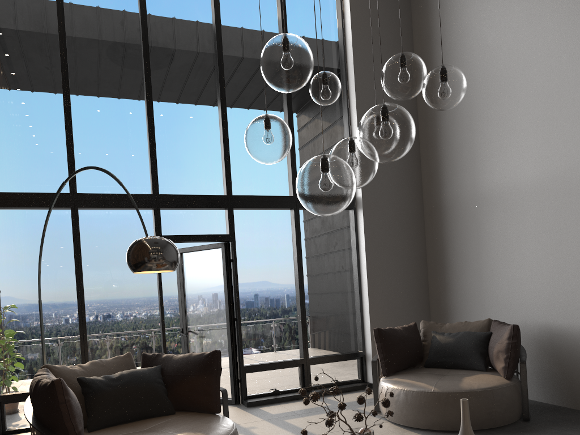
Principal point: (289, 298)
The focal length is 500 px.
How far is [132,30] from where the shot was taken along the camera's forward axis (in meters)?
5.62

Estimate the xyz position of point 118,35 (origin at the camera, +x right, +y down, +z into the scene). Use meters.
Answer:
(-1.92, -2.94, 5.56)

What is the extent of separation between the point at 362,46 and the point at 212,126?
2269 mm

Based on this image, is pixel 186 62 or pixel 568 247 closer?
pixel 568 247

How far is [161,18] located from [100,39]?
76 centimetres

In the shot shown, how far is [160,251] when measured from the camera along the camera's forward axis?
115 inches

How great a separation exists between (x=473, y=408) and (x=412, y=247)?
291 cm

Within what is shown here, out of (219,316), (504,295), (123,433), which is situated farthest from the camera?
(219,316)

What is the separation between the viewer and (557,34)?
4.73 metres

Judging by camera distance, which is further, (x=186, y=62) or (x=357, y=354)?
(x=357, y=354)

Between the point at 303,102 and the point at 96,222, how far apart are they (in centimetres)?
301

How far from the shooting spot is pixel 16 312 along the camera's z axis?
5.15m

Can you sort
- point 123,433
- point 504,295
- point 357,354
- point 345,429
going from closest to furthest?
point 123,433 < point 345,429 < point 504,295 < point 357,354

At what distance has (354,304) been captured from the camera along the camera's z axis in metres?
6.65

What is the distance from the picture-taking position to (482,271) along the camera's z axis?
583 centimetres

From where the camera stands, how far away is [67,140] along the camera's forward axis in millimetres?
5258

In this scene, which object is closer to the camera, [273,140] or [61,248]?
[273,140]

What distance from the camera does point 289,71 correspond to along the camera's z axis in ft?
6.91

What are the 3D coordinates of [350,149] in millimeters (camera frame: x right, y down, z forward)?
(272, -666, 2218)

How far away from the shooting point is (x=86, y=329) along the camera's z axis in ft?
17.4

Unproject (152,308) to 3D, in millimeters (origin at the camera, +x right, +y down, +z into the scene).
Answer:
(-1568, 116, 5661)

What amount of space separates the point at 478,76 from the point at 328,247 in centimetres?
264

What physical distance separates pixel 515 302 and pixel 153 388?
3.91 meters
